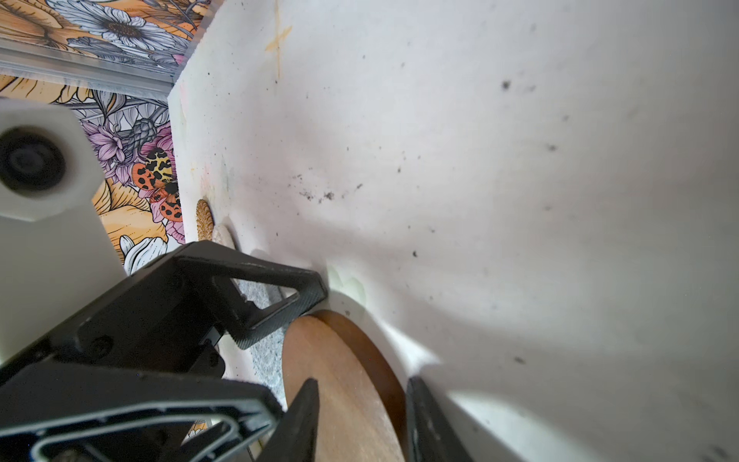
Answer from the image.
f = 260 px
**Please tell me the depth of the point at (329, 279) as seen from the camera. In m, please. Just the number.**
0.132

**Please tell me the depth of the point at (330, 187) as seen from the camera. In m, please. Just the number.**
0.122

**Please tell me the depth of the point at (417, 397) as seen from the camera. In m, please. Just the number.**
0.081

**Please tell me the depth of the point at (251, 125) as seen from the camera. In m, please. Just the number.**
0.187

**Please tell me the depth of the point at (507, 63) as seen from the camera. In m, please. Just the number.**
0.060

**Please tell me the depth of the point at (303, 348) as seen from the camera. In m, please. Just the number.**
0.139

